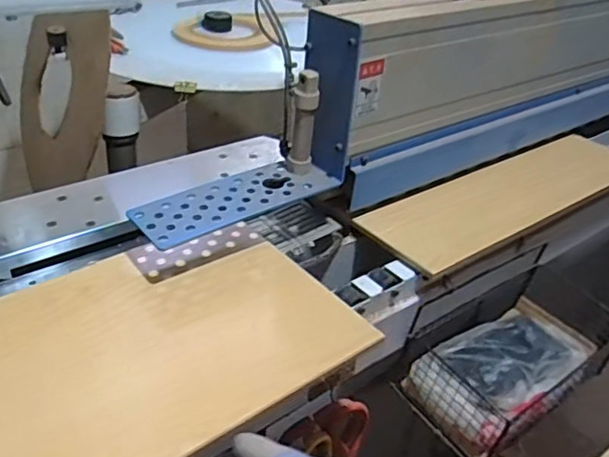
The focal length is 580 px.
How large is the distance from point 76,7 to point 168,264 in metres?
0.30

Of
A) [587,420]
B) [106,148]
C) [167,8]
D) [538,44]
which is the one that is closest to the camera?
[538,44]

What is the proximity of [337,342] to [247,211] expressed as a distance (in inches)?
6.40

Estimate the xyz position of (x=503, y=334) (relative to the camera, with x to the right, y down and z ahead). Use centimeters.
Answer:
(25.7, 13.7, 79.0)

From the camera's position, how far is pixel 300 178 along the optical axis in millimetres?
652

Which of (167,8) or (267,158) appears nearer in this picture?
(267,158)

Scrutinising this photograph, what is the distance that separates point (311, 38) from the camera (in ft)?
2.04

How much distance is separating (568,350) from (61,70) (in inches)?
42.59

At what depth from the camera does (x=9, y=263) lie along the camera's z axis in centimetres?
58.3

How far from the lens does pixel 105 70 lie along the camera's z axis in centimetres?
103.4

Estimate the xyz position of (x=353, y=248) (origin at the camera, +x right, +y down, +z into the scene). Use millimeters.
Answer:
(59, 23, 716)

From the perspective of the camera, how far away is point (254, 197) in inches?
24.21

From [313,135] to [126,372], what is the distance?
1.038 ft

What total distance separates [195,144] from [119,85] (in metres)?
1.80

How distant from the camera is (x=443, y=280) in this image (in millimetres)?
675

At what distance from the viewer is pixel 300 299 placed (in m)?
0.56

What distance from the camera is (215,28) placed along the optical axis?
1410 mm

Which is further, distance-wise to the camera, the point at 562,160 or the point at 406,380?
the point at 562,160

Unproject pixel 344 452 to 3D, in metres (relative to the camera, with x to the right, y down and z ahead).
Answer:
(0.043, 0.247, 0.664)

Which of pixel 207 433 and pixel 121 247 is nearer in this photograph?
pixel 207 433

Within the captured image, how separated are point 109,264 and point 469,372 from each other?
1.417 ft

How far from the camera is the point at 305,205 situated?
736 mm

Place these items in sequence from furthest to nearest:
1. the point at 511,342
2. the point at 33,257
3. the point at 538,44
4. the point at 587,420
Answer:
the point at 587,420 → the point at 538,44 → the point at 511,342 → the point at 33,257
